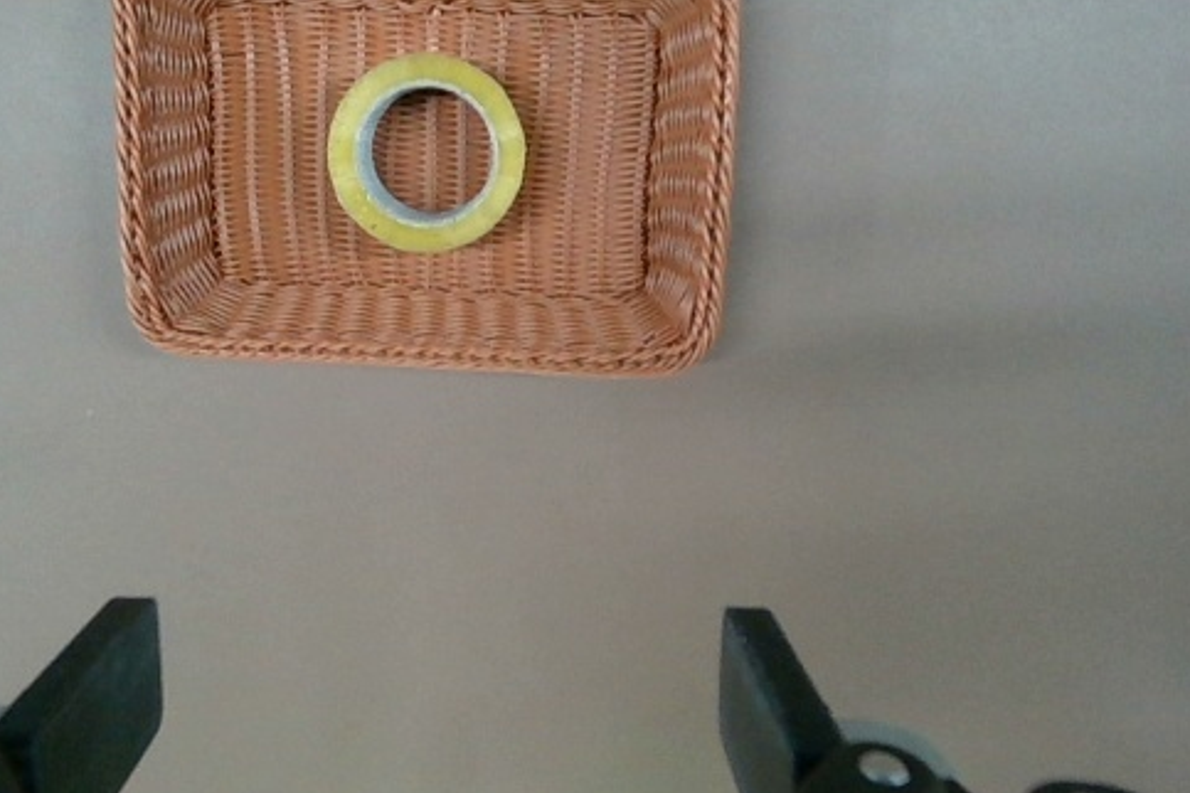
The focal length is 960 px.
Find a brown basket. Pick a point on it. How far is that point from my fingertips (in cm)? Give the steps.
Where the fingertips would meet: pixel (443, 659), depth ≈ 16.4 cm
Brown basket: pixel (252, 18), depth ≈ 57.9 cm
Ahead = object depth - fingertip depth = 57.9 - 16.4 = 41.5 cm
Right of the fingertips ≈ -14.2 cm
Down from the fingertips ≈ -23.3 cm
Distance = sqrt(ahead^2 + right^2 + down^2) = sqrt(41.5^2 + (-14.2)^2 + (-23.3)^2) = 49.7 cm
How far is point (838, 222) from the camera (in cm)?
60.3
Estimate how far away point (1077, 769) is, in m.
0.668
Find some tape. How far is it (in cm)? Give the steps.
Pixel: (405, 227)
Edge pixels: (357, 222), (497, 82)
Span in pixels = sqrt((497 - 357)^2 + (222 - 82)^2) = 198 px
Real span ≈ 11.3 cm
Depth = focal length * real span / span in pixels = 960 * 11.3 / 198 = 54.8 cm
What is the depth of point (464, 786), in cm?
67.5
